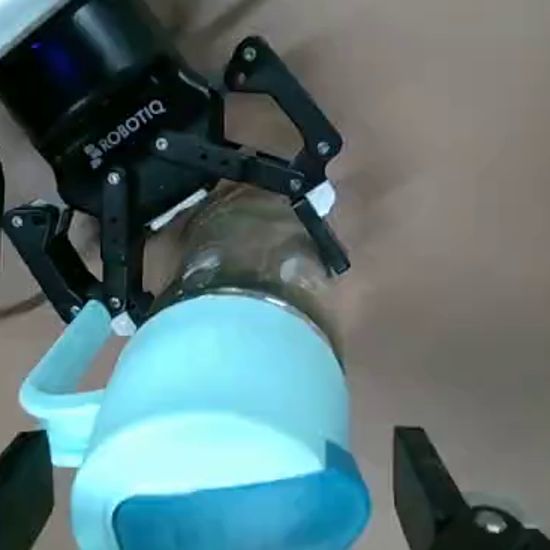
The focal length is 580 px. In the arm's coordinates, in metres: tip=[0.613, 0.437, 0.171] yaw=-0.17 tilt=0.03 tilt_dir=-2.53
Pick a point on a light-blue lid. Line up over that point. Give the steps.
Light-blue lid: at (212, 468)
Where the gripper would land: (226, 433)
Gap right in the image ≈ 0.000 m
Gap up in the image ≈ 0.010 m, ignoring height (the point only appears below the landing spot because of the viewpoint)
Image right, in the arm's axes = (cos(yaw), sin(yaw)) = (cos(-0.17), sin(-0.17)) = (0.986, -0.169)
Image up, in the arm's axes = (-sin(yaw), cos(yaw)) = (0.169, 0.986)
Move = gap right × image right + gap up × image up = 0.000 × (0.986, -0.169) + 0.010 × (0.169, 0.986) = (0.002, 0.010) m
Target = tip + move = (0.613, 0.437) + (0.002, 0.010) = (0.615, 0.447) m
Length of the move = √(0.002² + 0.010²) = 0.010 m
Lined up to begin with (within 0.02 m)? 0.010 < 0.02, so yes
